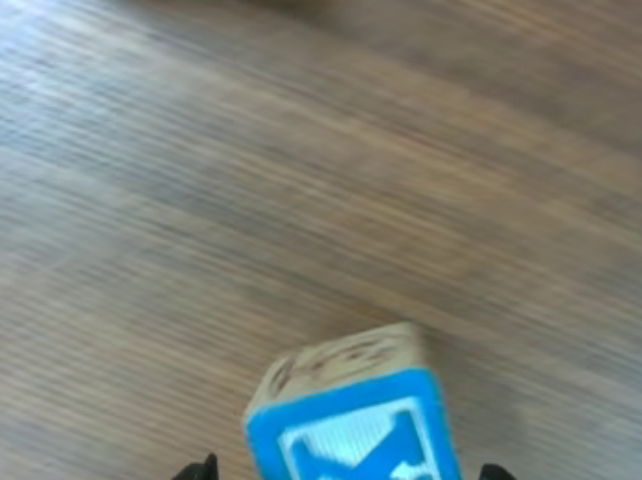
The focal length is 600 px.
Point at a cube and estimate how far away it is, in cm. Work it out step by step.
Location: (344, 414)
Edge pixels: (261, 477), (448, 427)
Size in pixels = √((448 − 261)² + (477 − 427)²) = 194 px
Physical size ≈ 2.7 cm
Depth = focal length × physical size / size in pixels = 600 × 2.7 / 194 = 8.4 cm
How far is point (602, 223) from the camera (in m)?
0.116
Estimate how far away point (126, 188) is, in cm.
11.7
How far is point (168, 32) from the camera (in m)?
0.113
